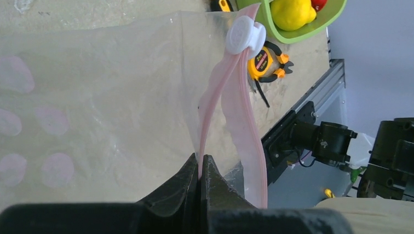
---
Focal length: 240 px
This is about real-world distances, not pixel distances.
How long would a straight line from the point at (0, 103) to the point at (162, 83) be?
0.179 meters.
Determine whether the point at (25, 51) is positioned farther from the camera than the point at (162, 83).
No.
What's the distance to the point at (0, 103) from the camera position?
0.237 meters.
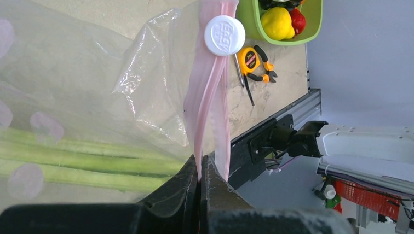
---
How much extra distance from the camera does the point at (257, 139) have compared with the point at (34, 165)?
0.287 meters.
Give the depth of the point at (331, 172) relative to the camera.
0.853 meters.
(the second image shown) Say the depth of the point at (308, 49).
0.783 meters.
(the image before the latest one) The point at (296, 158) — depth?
0.620 meters.
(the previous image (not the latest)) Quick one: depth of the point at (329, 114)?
0.705 meters.
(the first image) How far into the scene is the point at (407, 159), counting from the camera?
0.205 meters.
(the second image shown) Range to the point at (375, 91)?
0.675 meters.
